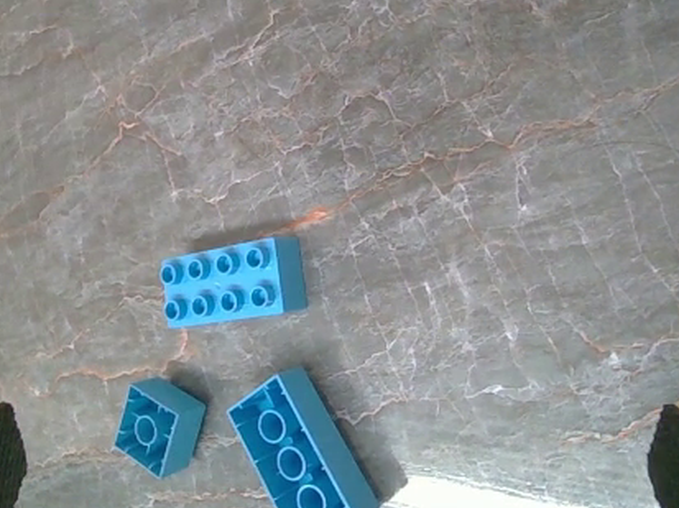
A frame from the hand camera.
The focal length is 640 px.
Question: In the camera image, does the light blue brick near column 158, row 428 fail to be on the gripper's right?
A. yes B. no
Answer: A.

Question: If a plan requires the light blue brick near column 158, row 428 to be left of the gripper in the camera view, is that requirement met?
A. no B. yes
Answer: B.

